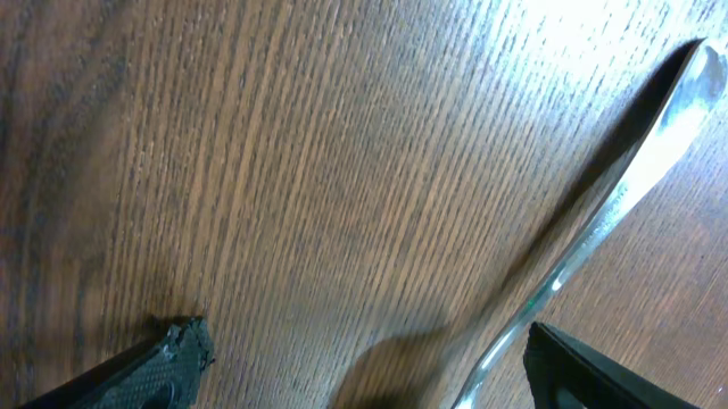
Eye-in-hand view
Along the camera's viewing axis, the thin metal utensil handle is 10 centimeters out.
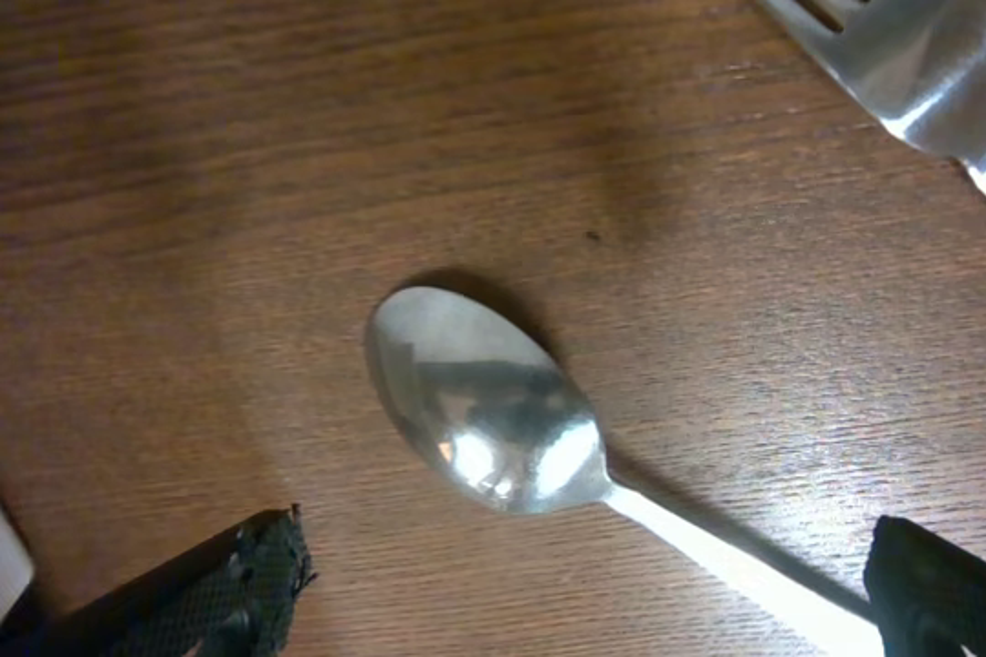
Along the camera's viewing axis, the fork is 12 centimeters out.
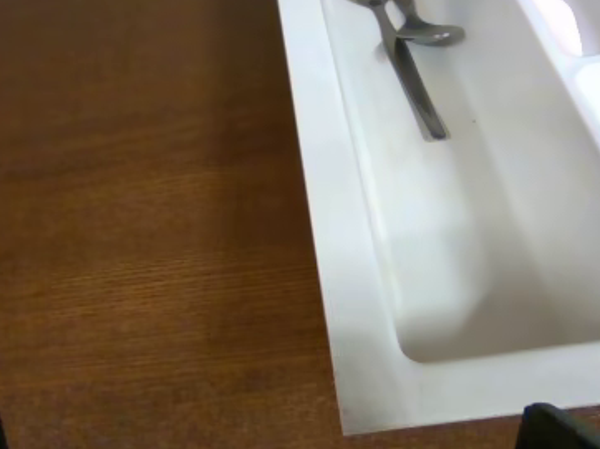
Along the camera's viewing axis, the thin metal utensil handle is 26 centimeters out.
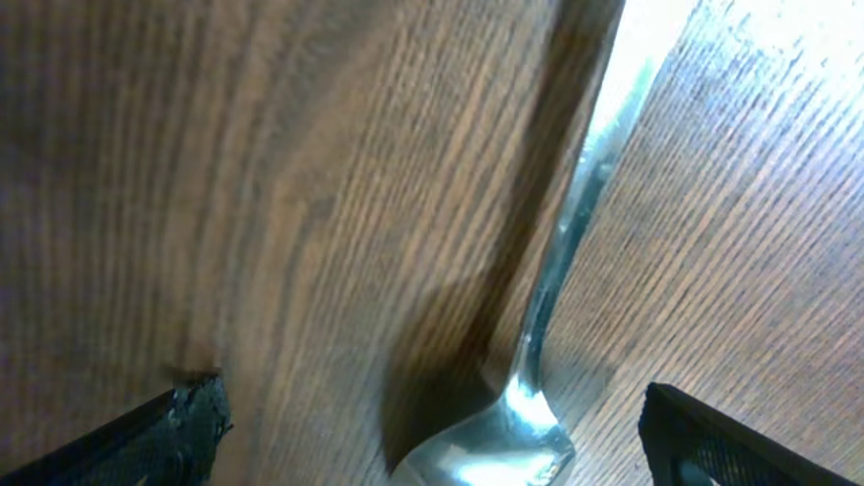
Along the camera's viewing axis, the thin metal utensil handle is 7 centimeters out.
